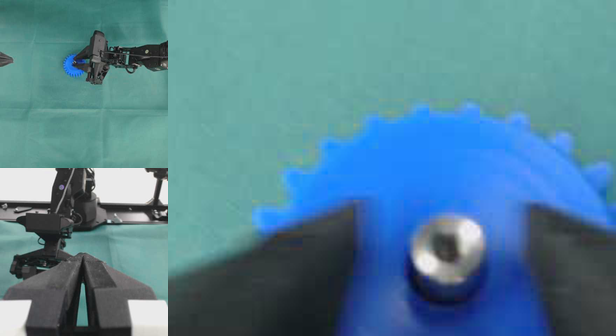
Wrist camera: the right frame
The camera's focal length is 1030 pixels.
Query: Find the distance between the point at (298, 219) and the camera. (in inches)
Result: 5.4 in
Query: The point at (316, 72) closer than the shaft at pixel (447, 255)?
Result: Nope
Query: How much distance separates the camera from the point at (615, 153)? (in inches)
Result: 8.9 in
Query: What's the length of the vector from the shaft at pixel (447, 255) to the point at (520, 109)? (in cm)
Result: 8.2 cm
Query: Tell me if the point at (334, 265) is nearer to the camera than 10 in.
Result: Yep
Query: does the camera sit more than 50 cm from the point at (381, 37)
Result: Nope
